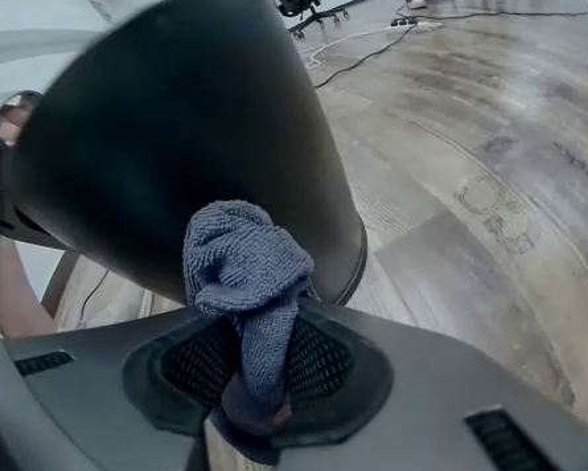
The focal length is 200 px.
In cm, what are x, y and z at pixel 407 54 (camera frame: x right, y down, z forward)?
(38.0, -52.7, 43.5)

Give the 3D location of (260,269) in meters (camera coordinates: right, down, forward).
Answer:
(-0.014, 0.015, 0.087)

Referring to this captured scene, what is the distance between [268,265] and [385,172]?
0.842 feet

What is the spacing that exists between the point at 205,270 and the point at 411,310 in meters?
0.188

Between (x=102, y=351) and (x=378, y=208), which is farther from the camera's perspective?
(x=378, y=208)

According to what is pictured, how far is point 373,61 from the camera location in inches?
19.40

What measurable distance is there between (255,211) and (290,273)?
3.3cm

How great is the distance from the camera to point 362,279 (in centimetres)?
21.7

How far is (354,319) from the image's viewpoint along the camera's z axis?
0.286ft

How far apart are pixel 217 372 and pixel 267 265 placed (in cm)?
6.0

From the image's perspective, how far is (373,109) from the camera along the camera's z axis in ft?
1.186

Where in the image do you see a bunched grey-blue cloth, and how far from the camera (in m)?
(245, 262), 0.087 m

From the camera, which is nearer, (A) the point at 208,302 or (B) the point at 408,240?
(A) the point at 208,302

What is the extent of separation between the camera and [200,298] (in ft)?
0.281

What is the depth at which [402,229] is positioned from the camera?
0.224 metres

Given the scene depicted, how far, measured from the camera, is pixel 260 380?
0.096 meters

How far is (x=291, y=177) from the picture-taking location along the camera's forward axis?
9.8 cm

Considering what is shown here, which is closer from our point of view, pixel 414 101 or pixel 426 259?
pixel 426 259
